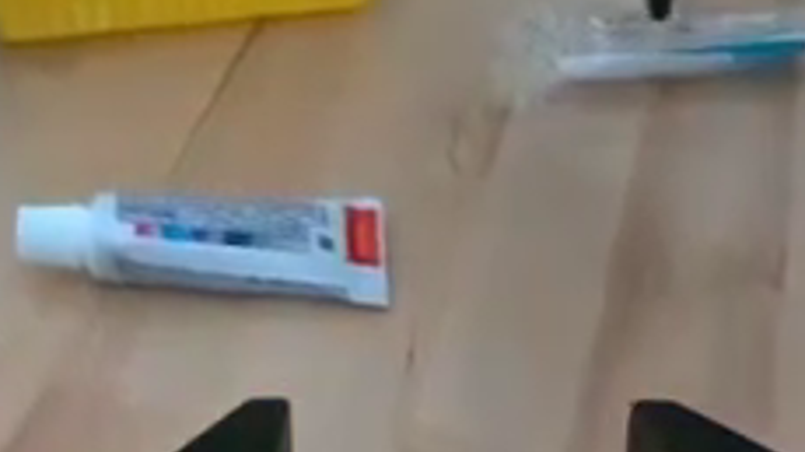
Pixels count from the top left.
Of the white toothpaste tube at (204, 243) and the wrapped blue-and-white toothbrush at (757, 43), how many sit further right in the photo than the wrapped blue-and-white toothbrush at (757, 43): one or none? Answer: none
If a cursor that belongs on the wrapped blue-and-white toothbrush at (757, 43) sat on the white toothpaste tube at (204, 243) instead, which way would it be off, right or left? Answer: left
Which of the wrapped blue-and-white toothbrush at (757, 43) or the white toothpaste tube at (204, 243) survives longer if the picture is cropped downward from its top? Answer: the white toothpaste tube
